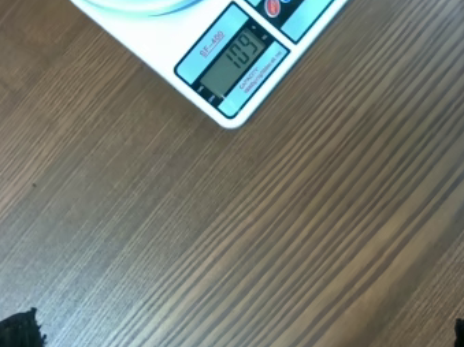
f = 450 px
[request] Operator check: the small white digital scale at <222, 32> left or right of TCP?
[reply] left
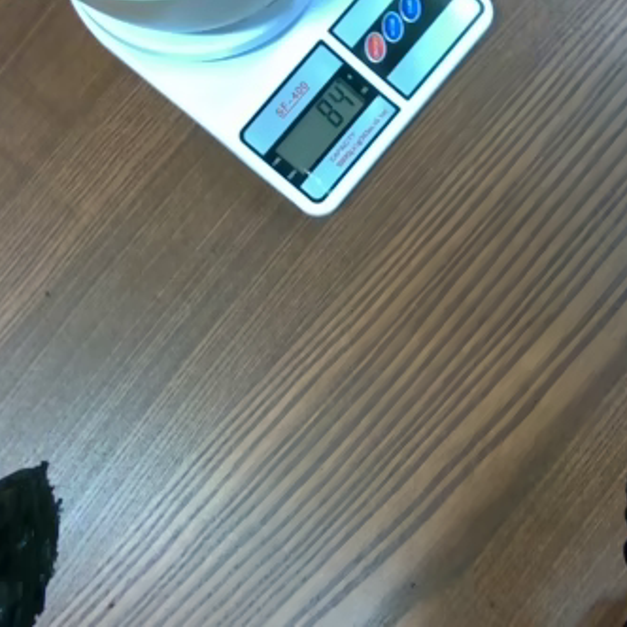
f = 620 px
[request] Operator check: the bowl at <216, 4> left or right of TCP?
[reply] left
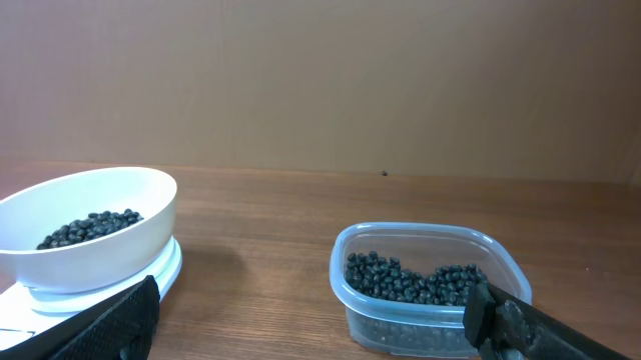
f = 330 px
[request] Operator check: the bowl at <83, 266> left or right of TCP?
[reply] left
